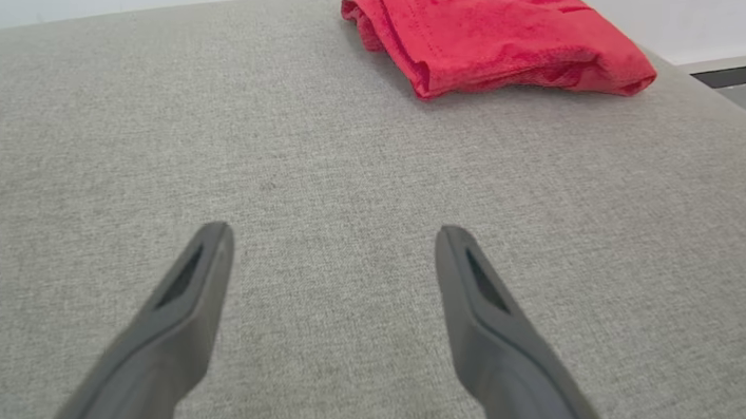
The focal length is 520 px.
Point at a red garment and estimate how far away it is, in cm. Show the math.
Location: (475, 19)
Opposite edges: (357, 27), (610, 23)
Size in the image = √((610 − 357)² + (27 − 23)²) = 253 px
Real size ≈ 14.8 cm
Depth = focal length × real size / size in the image = 520 × 14.8 / 253 = 30.4 cm
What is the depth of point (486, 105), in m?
0.283
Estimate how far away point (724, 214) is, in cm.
22.5
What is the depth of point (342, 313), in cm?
18.5
